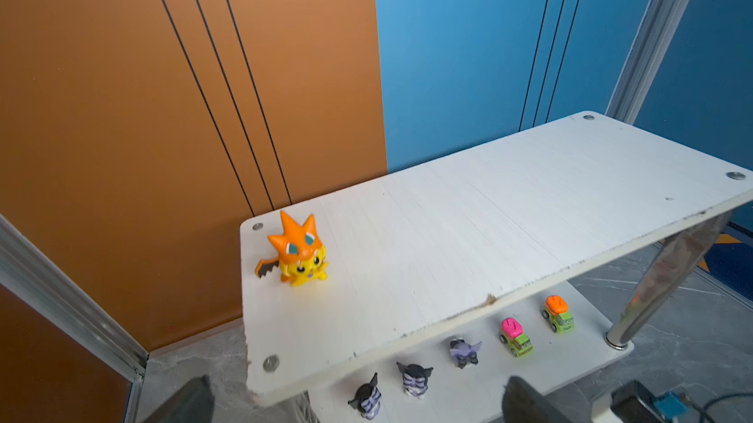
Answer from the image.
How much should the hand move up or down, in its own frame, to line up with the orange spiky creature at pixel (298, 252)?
3.4 centimeters down

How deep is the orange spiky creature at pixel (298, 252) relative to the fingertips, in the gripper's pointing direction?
13.3 centimeters

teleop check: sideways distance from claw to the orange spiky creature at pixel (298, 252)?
4.1 centimeters to the left

